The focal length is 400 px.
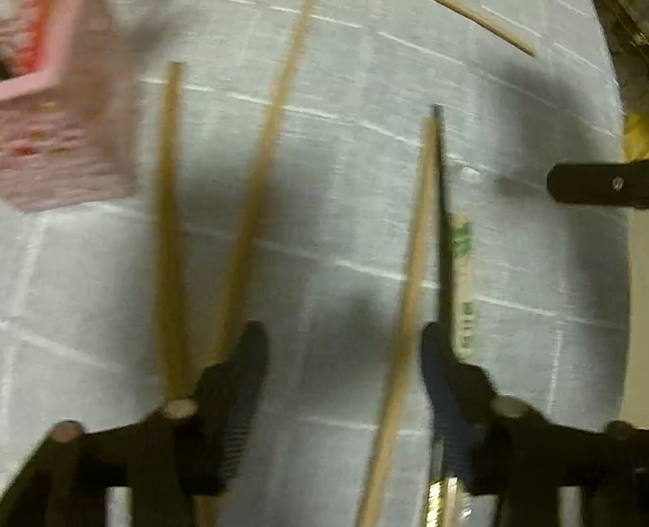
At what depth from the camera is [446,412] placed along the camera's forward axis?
0.289 feet

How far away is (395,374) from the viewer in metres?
0.176

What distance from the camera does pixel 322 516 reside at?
158 mm

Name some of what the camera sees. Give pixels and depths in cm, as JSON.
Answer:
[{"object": "basket", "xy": [13, 130], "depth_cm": 9.2}, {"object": "tablecloth", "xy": [532, 140], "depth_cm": 21.6}, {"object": "white sleeve", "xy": [464, 279], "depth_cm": 18.9}]

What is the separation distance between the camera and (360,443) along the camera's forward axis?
0.549ft

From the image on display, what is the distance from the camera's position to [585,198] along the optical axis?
0.141 metres

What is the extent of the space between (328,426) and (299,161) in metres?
0.125

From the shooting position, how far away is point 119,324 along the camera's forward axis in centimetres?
16.0

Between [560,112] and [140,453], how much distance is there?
0.294 metres

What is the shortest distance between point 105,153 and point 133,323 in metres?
0.075

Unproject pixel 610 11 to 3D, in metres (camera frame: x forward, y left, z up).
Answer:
(0.371, -0.413, 0.357)

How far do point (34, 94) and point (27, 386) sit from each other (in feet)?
0.461

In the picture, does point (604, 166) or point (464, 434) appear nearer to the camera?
point (464, 434)

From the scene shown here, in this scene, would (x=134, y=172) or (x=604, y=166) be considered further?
(x=134, y=172)

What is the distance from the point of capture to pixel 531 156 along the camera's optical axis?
0.213 metres

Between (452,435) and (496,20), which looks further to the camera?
(496,20)

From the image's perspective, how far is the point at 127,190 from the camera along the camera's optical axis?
0.165 m

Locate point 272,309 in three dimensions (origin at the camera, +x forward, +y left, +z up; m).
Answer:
(0.173, 0.023, -0.020)
